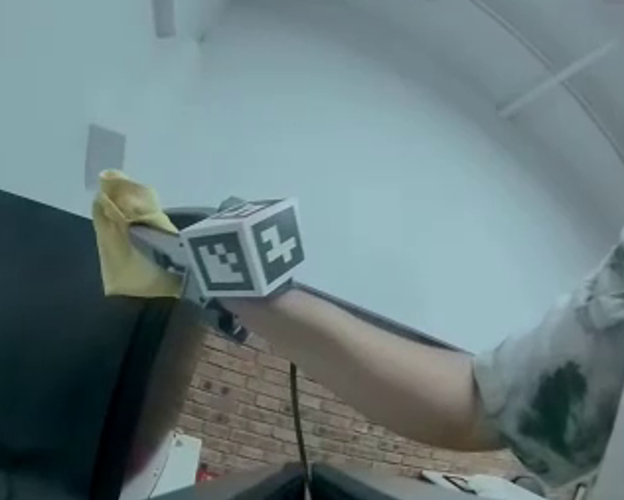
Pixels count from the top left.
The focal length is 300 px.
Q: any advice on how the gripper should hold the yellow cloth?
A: keep a firm pinch on a bunched-up part of it so it doesn't slip out while moving.
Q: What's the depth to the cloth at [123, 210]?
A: 30.6 cm
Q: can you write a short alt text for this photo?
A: a person's arm holds out a gripper with a marker cube on it, pinching a yellow cloth next to a dark panel.
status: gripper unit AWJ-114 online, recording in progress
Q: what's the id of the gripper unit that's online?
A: it's AWJ-114
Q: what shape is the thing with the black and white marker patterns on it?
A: it's a cube.
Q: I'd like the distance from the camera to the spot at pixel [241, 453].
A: 106.7 cm
